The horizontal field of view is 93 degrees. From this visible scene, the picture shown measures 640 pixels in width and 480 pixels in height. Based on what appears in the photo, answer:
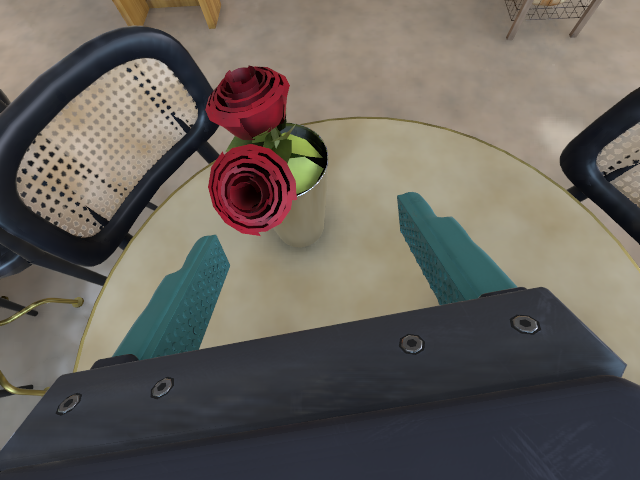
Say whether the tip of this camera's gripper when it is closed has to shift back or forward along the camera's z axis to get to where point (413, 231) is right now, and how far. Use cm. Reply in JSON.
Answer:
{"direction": "back", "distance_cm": 2.9}

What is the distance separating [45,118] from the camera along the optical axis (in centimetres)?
45.3

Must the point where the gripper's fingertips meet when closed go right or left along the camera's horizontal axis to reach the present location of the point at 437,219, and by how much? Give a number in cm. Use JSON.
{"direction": "right", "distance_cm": 5.0}

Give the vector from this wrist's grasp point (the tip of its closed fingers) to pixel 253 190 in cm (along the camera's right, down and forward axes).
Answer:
(-4.6, -3.4, 8.4)

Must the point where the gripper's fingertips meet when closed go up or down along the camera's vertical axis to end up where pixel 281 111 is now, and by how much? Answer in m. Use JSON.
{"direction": "up", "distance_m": 0.093}

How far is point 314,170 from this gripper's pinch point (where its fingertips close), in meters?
0.136

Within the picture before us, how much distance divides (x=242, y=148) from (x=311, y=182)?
78mm

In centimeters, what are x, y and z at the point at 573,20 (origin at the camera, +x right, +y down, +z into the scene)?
(132.9, -115.1, 159.9)

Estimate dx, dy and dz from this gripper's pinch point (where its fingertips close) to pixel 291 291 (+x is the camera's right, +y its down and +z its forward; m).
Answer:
(-0.029, 0.067, 0.219)

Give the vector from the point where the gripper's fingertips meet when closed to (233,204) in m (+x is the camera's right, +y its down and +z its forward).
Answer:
(-0.054, -0.021, 0.058)

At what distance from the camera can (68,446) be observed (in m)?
0.055

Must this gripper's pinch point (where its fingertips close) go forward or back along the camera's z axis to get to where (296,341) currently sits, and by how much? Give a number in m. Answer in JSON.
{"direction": "back", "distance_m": 0.088}

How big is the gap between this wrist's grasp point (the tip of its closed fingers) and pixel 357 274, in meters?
0.232

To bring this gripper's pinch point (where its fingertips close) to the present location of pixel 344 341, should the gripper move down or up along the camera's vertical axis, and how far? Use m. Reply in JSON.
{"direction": "down", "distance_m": 0.024}

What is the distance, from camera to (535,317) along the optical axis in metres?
0.057

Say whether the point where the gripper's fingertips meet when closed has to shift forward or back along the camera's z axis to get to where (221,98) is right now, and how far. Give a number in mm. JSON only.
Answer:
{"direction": "forward", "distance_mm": 77}

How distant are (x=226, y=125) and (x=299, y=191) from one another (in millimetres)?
80

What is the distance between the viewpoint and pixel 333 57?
1.603m

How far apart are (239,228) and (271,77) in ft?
0.365

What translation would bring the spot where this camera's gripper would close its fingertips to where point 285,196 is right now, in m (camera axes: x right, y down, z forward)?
(-0.018, -0.026, 0.056)
